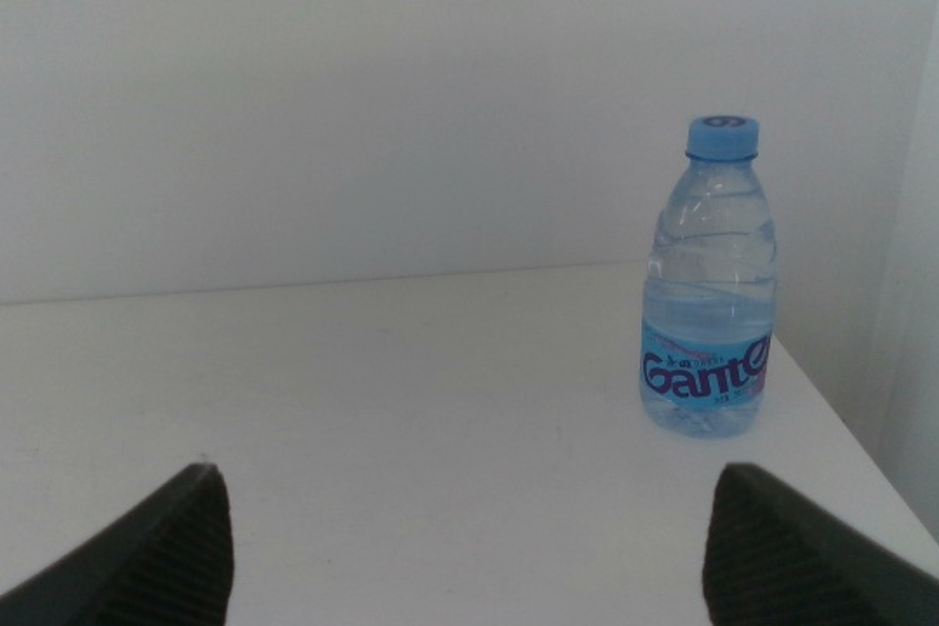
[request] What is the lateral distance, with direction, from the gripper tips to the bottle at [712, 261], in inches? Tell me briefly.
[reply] My estimate is 5.1 inches to the right.
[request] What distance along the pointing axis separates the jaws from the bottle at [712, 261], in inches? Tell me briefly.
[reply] About 10.4 inches, forward only.
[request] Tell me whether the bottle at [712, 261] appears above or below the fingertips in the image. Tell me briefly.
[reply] The bottle at [712, 261] appears above the fingertips in the image.
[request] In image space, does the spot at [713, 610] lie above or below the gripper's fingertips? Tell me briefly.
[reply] The spot at [713, 610] appears below the gripper's fingertips in the 2D image.
